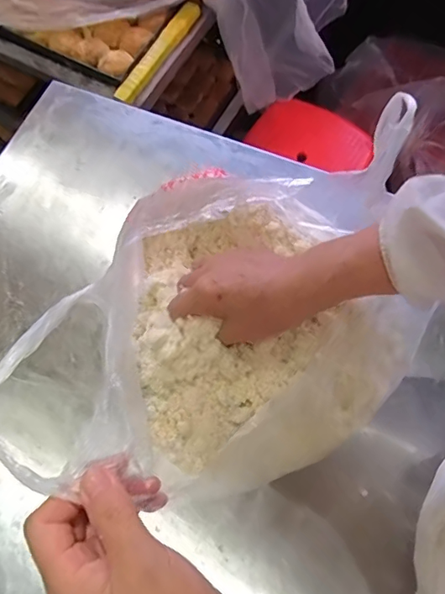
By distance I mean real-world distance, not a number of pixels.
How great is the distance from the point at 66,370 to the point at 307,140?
738 millimetres

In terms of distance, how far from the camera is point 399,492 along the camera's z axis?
0.579 meters

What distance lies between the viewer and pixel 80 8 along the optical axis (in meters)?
0.902

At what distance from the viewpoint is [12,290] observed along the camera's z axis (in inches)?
28.69

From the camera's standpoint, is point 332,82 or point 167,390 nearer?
point 167,390

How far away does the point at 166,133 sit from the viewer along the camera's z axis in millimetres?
785

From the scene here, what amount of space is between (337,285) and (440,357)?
0.346 metres

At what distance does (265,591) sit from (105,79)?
81.0 centimetres

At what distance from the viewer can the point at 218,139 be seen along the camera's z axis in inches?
30.31

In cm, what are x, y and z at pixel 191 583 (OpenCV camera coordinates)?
(-1.5, 14.9, 26.3)

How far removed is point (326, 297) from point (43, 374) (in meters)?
0.460

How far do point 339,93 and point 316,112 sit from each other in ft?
0.845

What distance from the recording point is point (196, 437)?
1.425 ft

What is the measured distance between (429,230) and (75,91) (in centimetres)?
70.1

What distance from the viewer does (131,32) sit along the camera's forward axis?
2.894 ft

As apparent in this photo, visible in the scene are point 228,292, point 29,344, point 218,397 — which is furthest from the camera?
point 218,397

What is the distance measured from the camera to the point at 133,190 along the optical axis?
2.501 ft

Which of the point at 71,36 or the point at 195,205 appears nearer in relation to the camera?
the point at 195,205

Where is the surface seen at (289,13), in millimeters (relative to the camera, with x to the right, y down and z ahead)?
(121, -510, 868)

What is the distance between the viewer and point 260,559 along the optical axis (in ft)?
1.915

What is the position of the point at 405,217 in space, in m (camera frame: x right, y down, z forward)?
(0.120, -0.052, 0.315)

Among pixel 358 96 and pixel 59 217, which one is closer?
pixel 59 217

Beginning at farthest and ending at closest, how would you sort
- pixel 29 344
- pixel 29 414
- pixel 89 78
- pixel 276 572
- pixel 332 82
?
1. pixel 332 82
2. pixel 89 78
3. pixel 29 414
4. pixel 276 572
5. pixel 29 344
